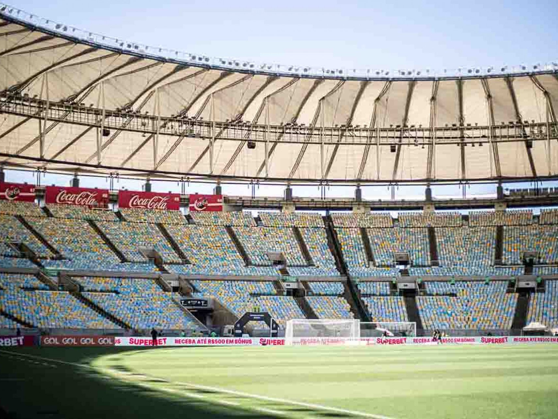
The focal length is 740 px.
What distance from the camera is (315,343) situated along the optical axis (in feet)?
167

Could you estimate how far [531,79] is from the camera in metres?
62.0

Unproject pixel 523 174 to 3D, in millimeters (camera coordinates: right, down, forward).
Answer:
(23120, -3334, 69898)

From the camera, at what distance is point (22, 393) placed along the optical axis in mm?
14100

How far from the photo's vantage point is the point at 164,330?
52537 millimetres

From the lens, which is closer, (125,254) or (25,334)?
(25,334)

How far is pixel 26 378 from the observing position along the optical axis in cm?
1820

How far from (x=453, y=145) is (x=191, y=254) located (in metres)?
26.8

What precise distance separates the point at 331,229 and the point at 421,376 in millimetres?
54659

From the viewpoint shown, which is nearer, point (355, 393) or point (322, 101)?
point (355, 393)

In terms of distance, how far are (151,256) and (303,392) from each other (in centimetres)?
5180

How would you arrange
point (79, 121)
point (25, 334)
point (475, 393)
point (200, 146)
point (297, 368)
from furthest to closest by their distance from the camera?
point (200, 146), point (79, 121), point (25, 334), point (297, 368), point (475, 393)

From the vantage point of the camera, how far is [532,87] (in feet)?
208

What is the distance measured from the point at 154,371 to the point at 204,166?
4972cm

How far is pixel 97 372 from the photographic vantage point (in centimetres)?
2030

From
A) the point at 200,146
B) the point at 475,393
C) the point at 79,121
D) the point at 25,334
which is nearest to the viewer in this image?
the point at 475,393

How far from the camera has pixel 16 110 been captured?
57623 mm

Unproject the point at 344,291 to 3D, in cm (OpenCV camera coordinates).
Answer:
(585, 734, 6585)

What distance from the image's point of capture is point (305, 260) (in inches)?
2709

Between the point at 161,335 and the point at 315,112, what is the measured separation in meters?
26.4

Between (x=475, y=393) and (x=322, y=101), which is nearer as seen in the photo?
(x=475, y=393)

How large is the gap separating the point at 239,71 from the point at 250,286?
18.3 m

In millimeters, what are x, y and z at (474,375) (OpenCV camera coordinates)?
(4893, 4156, 18463)
